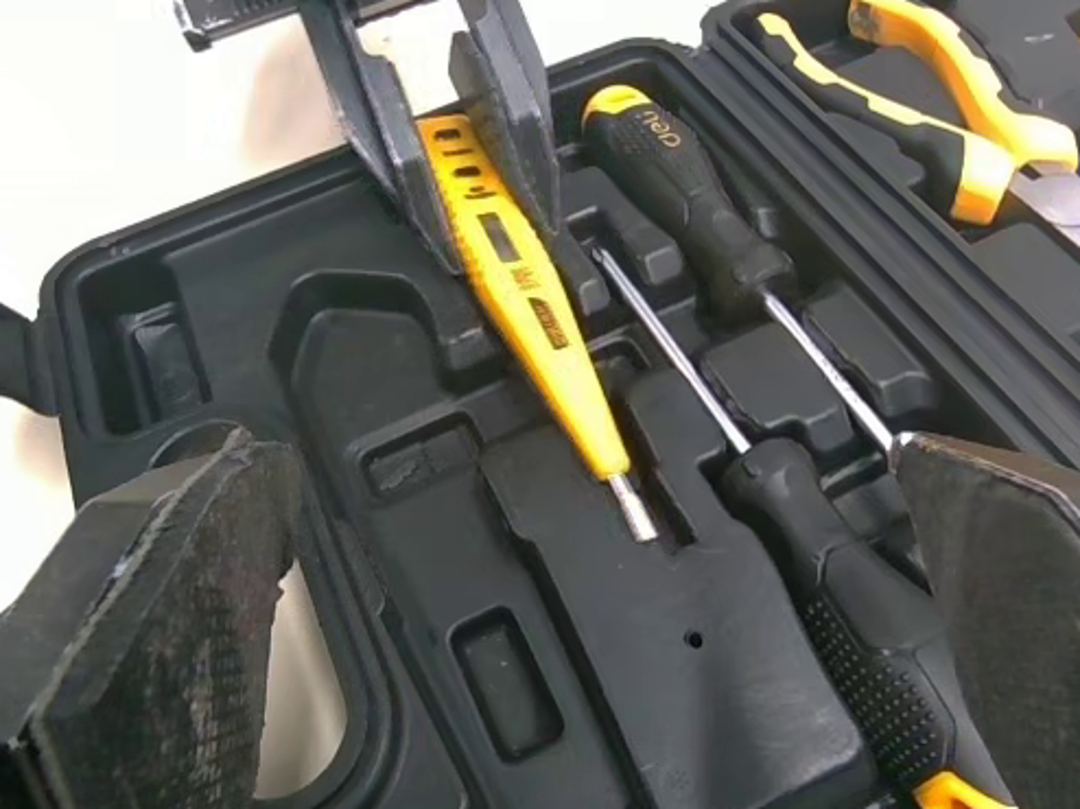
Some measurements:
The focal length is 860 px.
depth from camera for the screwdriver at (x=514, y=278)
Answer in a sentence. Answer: The screwdriver at (x=514, y=278) sits 19.7cm from the camera.
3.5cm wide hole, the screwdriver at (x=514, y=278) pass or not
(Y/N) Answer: Y
